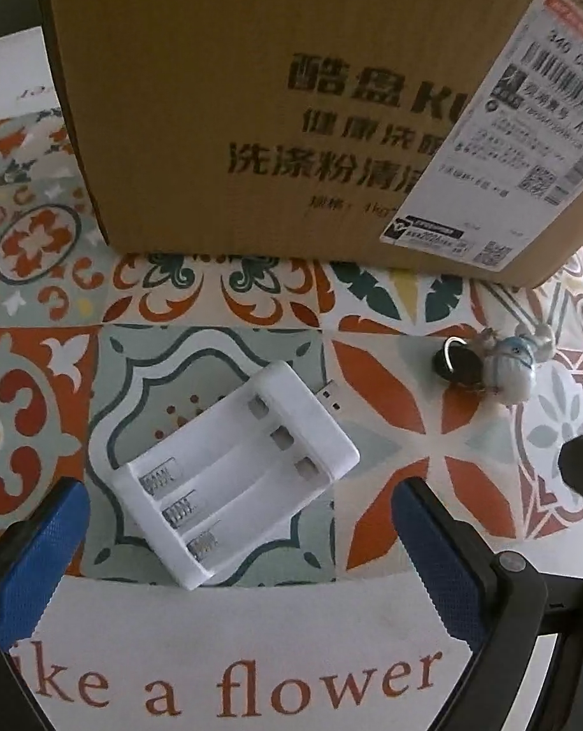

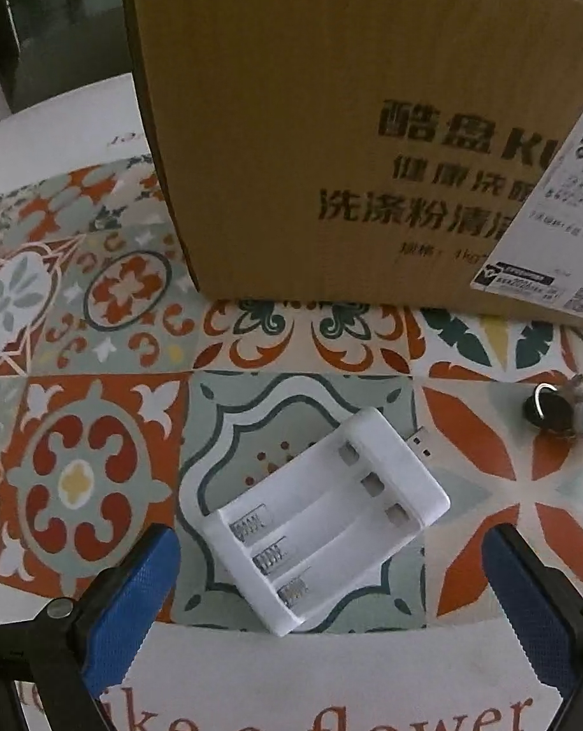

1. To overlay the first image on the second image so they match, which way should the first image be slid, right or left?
right
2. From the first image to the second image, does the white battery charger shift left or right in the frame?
right
